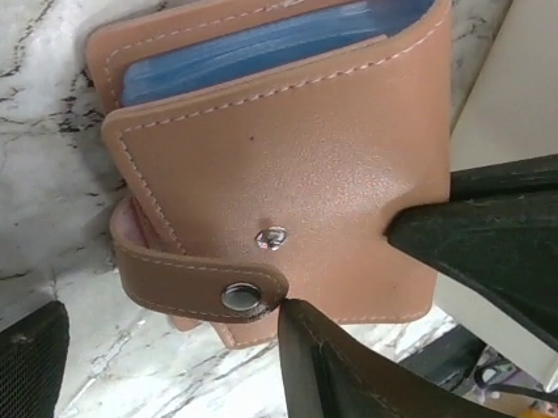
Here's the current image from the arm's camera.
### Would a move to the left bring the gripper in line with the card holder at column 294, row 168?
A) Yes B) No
B)

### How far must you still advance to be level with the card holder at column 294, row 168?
13 millimetres

